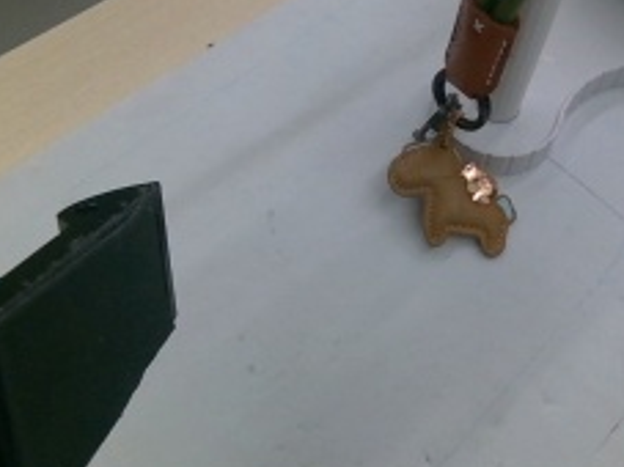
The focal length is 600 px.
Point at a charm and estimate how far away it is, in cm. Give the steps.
Position in the image: (465, 210)
Edge pixels: (416, 144), (491, 256)
Apparent span = sqrt((491 - 416)**2 + (256 - 144)**2) = 135 px
Actual span ~ 5.5 cm
Distance = focal length * actual span / apparent span = 600 * 5.5 / 135 = 24.4 cm
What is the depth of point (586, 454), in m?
0.210
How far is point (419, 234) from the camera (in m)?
0.248
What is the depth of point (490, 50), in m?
0.204
